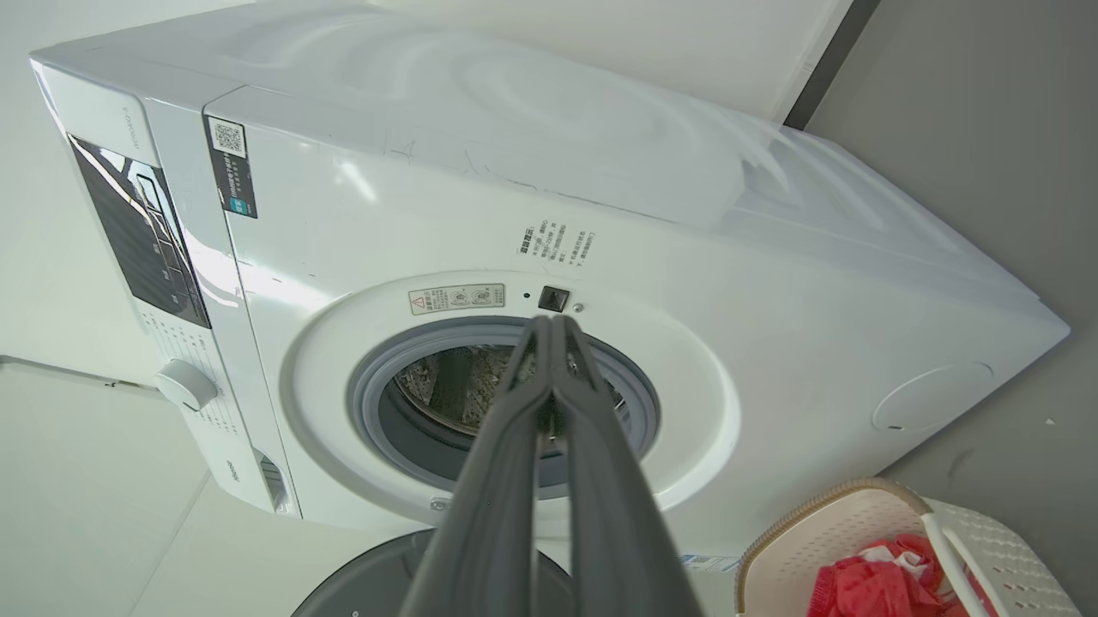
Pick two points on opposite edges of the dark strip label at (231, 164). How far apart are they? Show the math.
Real size: about 6.4 cm
Edges: (223, 119), (241, 215)
Size in the image = sqrt((241 - 223)^2 + (215 - 119)^2) = 98 px
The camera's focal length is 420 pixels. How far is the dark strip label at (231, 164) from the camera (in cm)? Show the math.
Depth = focal length * real size / size in the image = 420 * 6.4 / 98 = 27.4 cm
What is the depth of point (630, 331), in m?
0.379
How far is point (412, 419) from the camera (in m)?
0.575
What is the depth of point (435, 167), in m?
0.268
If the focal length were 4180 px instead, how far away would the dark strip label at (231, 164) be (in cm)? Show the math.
Depth = focal length * real size / size in the image = 4180 * 6.4 / 98 = 273.0 cm
